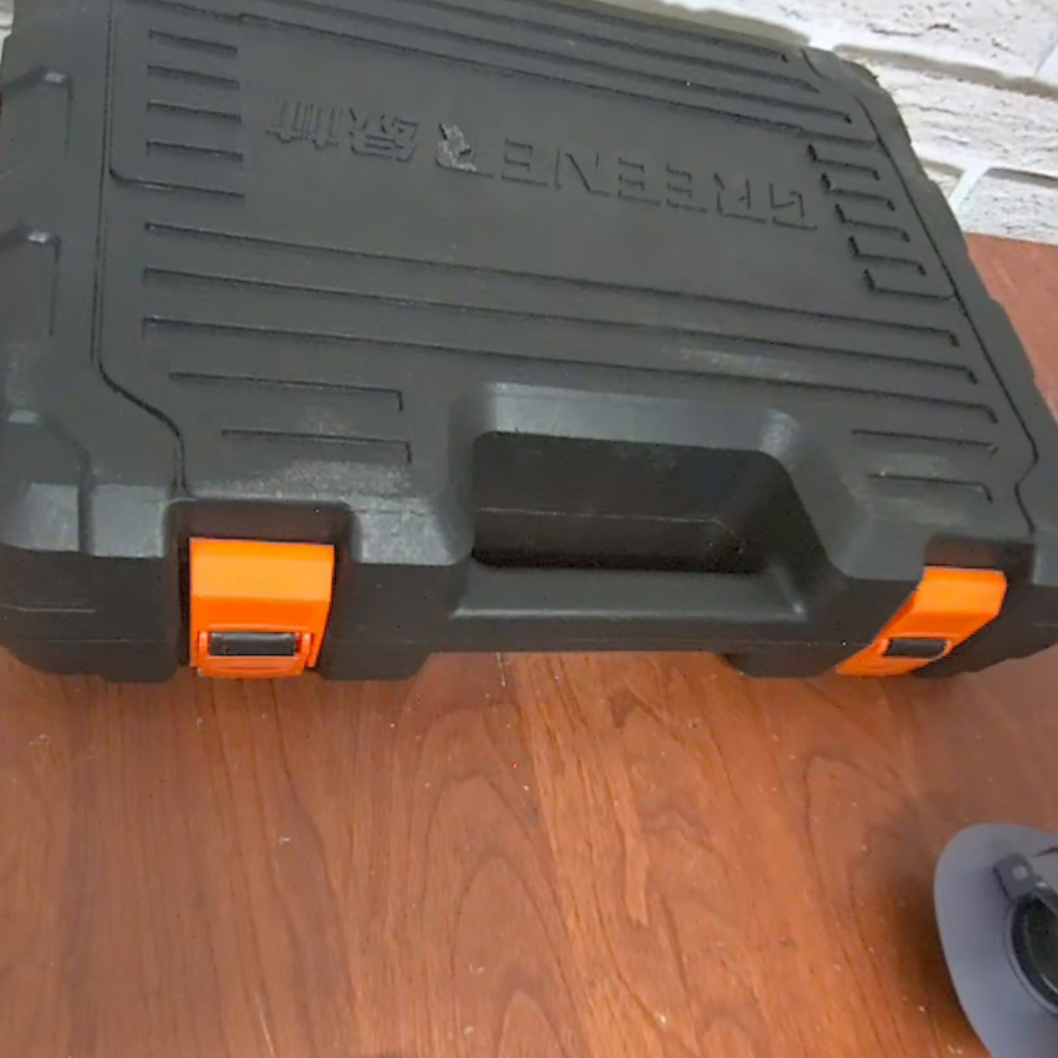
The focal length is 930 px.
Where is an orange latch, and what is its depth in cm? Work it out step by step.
Location: (257, 592)
Opposite edges: (190, 607), (328, 610)
Span in pixels = sqrt((328 - 190)^2 + (610 - 607)^2) = 138 px
Real span ≈ 3.5 cm
Depth = focal length * real span / span in pixels = 930 * 3.5 / 138 = 23.6 cm
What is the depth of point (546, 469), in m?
0.28
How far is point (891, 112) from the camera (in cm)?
41.2
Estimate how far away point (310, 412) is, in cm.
24.5
